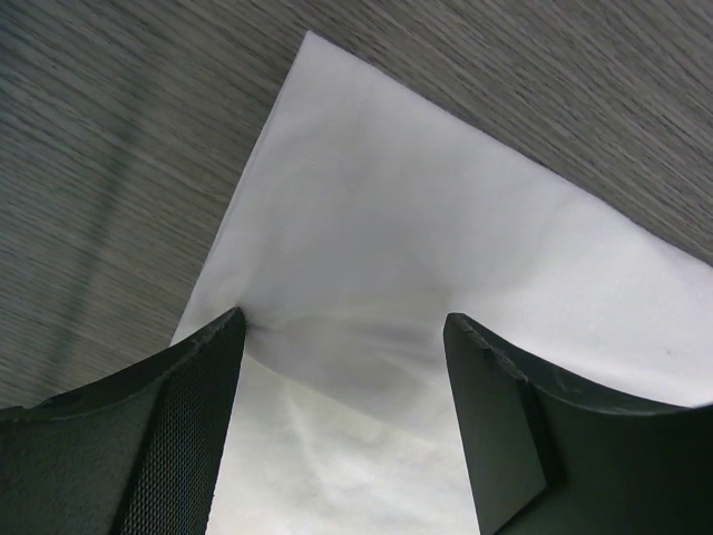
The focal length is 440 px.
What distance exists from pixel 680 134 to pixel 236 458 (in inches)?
8.12

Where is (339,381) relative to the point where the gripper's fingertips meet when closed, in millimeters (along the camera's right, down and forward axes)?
(-4, 24, 18)

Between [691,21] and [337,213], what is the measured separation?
0.136 meters

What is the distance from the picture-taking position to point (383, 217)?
0.500 feet

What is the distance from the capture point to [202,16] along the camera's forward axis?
0.425 ft

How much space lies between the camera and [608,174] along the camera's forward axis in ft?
0.517

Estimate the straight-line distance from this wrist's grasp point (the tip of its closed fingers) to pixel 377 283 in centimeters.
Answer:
1.9

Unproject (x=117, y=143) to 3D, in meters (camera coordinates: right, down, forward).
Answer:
(-0.075, -0.040, 0.136)

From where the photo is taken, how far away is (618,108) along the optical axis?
15.1 centimetres

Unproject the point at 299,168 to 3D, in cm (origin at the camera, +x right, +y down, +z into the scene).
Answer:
(-1.9, -3.3, 14.5)

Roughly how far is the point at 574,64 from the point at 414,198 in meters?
0.070

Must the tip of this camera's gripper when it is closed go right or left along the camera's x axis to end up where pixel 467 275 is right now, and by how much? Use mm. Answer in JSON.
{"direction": "right", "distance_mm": 44}

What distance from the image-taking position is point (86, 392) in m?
0.080

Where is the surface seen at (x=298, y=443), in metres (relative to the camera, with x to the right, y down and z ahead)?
(-0.024, 0.069, 0.173)

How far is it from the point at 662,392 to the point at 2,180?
26.0cm

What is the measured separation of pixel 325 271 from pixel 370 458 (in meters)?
0.082

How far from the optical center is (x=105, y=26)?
0.418 feet

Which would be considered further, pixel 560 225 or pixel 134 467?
pixel 560 225

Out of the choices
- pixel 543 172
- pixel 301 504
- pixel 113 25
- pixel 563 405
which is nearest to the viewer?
pixel 563 405

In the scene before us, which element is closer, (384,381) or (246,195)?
(246,195)

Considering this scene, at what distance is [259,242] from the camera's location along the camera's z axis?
0.150 meters

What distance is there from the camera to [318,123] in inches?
5.57

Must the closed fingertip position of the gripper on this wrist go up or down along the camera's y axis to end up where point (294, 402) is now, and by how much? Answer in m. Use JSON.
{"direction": "down", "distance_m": 0.033}

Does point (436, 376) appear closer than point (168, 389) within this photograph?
No

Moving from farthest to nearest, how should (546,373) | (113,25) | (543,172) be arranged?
(543,172) > (113,25) > (546,373)

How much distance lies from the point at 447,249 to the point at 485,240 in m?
0.014

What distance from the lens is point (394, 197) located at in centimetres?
15.1
